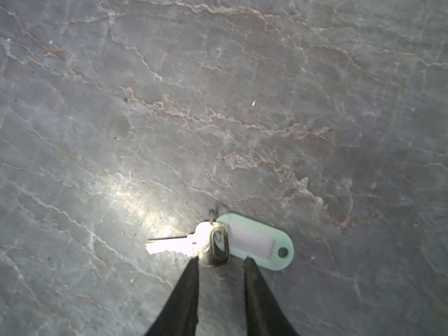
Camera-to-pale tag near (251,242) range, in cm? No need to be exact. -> 12 centimetres
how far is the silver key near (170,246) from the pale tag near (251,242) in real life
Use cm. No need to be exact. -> 5 centimetres
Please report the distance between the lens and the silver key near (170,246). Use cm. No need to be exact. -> 12 centimetres
